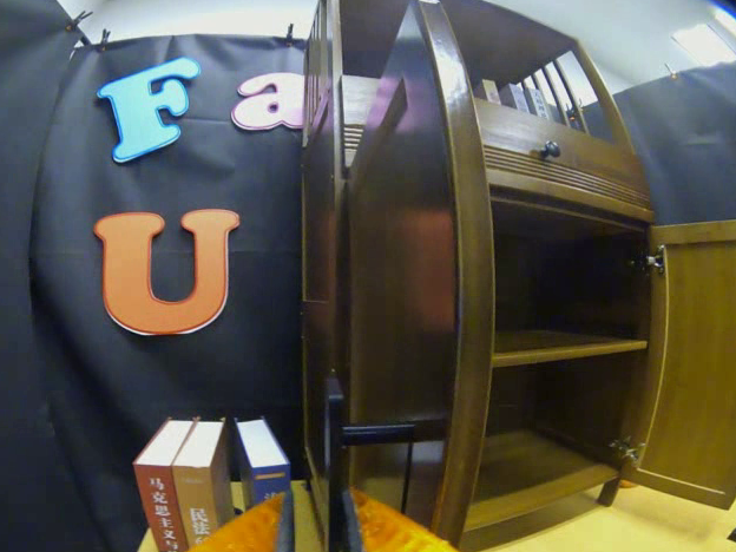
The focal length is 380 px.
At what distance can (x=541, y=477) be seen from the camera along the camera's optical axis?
20.98 inches

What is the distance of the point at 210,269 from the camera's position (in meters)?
0.721

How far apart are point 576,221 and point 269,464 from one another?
0.542 meters

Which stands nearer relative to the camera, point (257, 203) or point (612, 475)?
point (612, 475)

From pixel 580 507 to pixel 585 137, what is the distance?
71.8 cm

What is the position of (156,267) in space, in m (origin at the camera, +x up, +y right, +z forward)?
(0.033, -0.429, 0.686)

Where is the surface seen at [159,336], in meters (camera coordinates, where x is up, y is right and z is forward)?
(-0.130, -0.420, 0.670)

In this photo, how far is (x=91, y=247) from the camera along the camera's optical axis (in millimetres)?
635

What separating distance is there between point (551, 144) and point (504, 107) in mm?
82

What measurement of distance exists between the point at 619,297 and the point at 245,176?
2.618 feet

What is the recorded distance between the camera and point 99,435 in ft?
1.935

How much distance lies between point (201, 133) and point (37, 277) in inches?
20.25

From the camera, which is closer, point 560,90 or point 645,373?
point 645,373

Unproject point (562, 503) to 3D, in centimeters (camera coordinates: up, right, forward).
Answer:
(-45.6, 38.7, 51.8)

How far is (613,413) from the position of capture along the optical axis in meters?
0.552

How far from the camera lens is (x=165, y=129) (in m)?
0.723

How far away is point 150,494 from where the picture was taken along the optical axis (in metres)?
0.257

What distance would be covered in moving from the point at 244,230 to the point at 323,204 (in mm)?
400

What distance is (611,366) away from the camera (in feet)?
1.908

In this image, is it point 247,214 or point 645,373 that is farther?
point 247,214

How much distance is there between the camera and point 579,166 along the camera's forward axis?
0.466 metres
